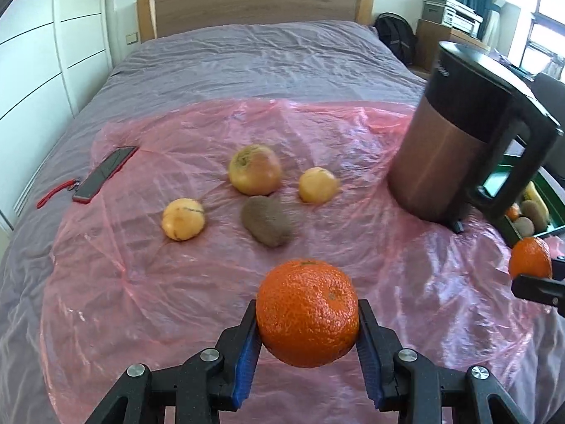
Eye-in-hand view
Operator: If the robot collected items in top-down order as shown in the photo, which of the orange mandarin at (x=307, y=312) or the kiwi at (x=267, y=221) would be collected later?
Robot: The orange mandarin.
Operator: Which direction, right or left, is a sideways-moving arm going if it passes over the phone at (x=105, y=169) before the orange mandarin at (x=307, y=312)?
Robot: Right.
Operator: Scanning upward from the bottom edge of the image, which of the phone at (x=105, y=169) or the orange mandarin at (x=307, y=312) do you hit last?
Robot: The phone.
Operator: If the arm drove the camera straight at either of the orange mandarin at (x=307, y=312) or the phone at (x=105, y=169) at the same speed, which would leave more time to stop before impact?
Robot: The phone.
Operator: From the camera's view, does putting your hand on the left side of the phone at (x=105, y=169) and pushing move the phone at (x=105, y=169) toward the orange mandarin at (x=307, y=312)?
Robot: Yes.
